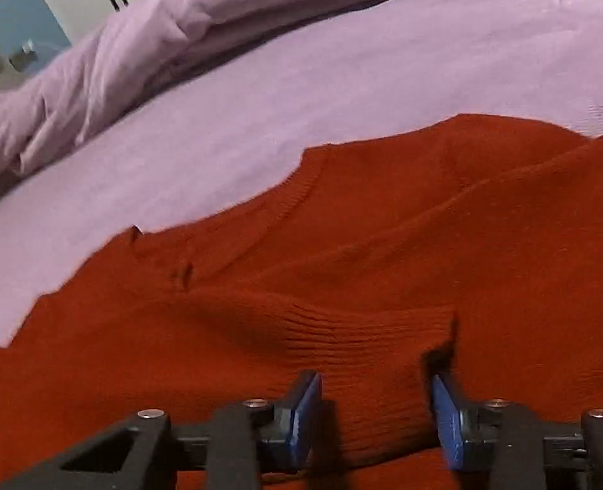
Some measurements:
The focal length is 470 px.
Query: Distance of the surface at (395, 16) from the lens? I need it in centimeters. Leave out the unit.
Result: 50.6
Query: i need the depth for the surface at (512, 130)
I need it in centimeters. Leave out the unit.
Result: 21.9
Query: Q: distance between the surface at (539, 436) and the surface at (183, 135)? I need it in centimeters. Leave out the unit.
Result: 51.5
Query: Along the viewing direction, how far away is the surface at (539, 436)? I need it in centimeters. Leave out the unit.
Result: 7.4
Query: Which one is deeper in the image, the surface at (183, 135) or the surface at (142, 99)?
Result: surface at (142, 99)
